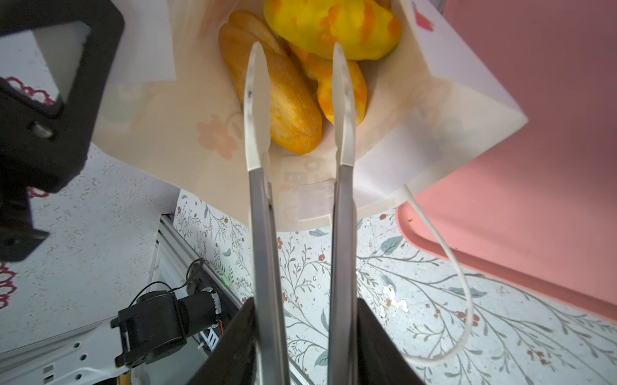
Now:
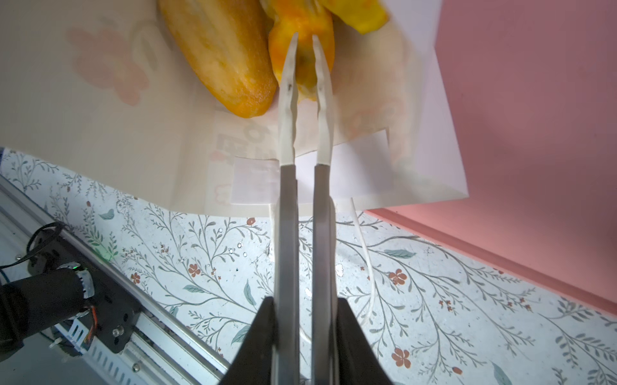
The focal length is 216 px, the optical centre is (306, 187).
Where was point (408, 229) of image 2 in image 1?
[471, 267]
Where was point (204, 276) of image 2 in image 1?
[290, 303]
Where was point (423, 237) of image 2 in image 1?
[491, 276]
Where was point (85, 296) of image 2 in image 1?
[216, 312]
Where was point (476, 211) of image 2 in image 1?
[556, 246]
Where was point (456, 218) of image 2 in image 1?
[530, 254]
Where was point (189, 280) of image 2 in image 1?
hidden
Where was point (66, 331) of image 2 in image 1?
[206, 338]
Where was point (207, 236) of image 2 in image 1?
[290, 270]
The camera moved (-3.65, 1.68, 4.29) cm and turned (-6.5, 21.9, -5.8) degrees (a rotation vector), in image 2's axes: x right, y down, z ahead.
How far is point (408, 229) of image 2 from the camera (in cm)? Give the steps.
Match in image 1: (471, 267)
Lens distortion: small
With the camera's turn undone = (471, 267) rotated by (6.5, -21.9, 5.8) degrees = (357, 238)
Disparity in x = 357 - 408 = -51 px
Pixels from centre = 357 - 306 = 51 px
Depth = (focal length × move right - pixels from centre × move ahead) / disparity = (216 × (-3.65) - 51 × 4.29) / (-51) = (-788.4 - 218.79) / (-51) = -1007.19 / (-51) = 19.7 cm
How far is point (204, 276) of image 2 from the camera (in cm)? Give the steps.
Match in image 1: (290, 303)
Lens distortion: small, but non-square pixels can throw off triangulation
Depth ≈ 26.2 cm
